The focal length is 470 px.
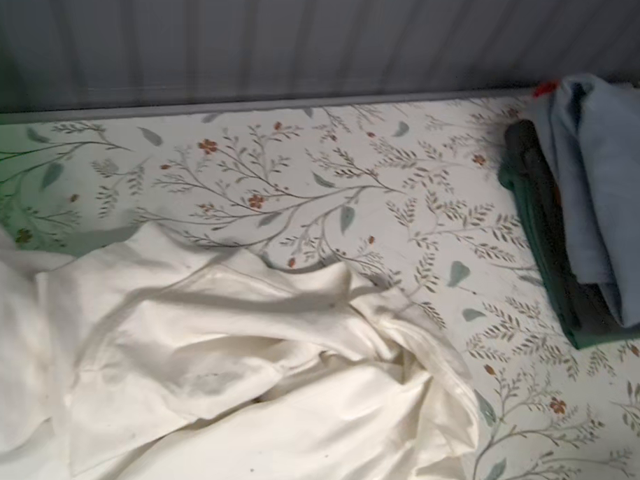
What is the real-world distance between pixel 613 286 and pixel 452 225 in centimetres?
14.3

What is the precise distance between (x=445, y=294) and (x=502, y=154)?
0.190m

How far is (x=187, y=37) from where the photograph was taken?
44.6 centimetres

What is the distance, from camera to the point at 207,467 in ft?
1.104

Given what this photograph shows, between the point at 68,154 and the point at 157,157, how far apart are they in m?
0.084

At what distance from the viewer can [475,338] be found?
0.446 meters

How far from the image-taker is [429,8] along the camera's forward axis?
49.6cm

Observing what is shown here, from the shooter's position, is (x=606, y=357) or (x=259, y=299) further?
(x=606, y=357)

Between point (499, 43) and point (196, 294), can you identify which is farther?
point (499, 43)

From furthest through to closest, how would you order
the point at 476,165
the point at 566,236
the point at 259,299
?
the point at 476,165 → the point at 566,236 → the point at 259,299

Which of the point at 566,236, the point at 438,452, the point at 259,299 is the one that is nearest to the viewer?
the point at 438,452

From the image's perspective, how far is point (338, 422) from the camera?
0.361 metres

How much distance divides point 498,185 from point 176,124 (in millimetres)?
350

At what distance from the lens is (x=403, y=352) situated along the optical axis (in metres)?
0.411

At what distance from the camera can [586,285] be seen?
45.8 centimetres

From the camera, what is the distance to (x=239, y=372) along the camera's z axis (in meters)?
0.340

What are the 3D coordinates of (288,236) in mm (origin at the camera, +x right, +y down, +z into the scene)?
(-32, -2, 448)

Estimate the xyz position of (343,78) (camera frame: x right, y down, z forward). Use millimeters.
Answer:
(24, -173, 549)

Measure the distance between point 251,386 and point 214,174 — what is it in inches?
8.13

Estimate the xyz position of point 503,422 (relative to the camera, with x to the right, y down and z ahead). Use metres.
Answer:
(0.153, 0.144, 0.417)

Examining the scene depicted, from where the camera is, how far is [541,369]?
44.7 cm

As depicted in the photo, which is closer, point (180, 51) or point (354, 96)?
point (180, 51)

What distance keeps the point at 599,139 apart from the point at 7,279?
1.547ft
